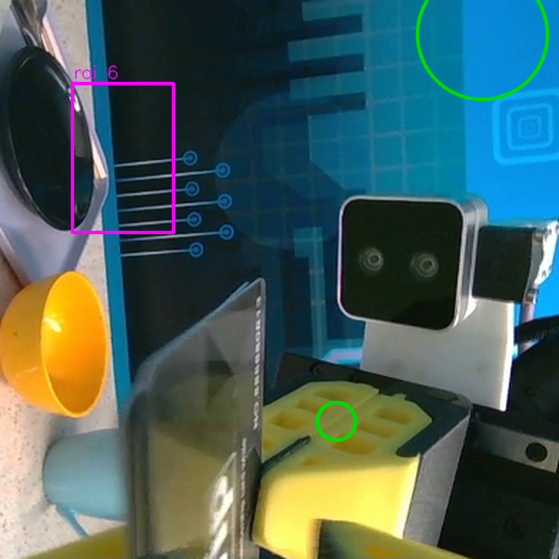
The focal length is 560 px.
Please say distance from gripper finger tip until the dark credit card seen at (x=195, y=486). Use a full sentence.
Right now, the dark credit card seen at (x=195, y=486) is 2.2 cm from the gripper tips.
